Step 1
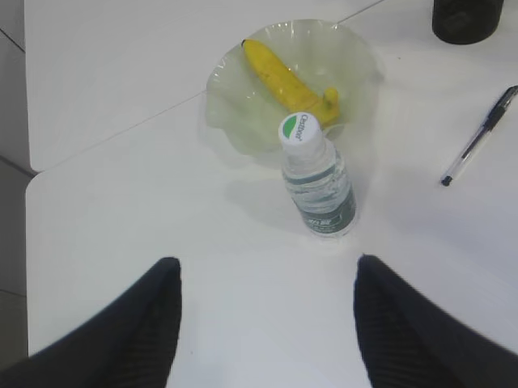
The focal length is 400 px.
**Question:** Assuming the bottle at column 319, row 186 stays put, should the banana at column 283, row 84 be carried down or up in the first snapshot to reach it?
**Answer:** Down.

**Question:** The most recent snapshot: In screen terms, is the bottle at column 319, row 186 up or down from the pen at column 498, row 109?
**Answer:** Down.

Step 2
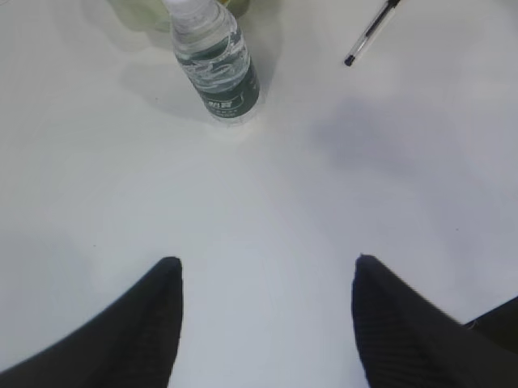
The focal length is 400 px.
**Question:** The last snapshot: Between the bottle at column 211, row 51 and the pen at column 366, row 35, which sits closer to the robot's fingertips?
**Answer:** The bottle.

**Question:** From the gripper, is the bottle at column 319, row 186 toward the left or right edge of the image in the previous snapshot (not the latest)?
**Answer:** Right.

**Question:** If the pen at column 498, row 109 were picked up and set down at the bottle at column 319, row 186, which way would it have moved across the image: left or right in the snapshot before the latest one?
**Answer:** Left.

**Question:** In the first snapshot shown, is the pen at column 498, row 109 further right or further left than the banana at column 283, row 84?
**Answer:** Right.

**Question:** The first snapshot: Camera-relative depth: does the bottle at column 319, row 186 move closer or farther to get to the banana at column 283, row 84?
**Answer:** Farther.

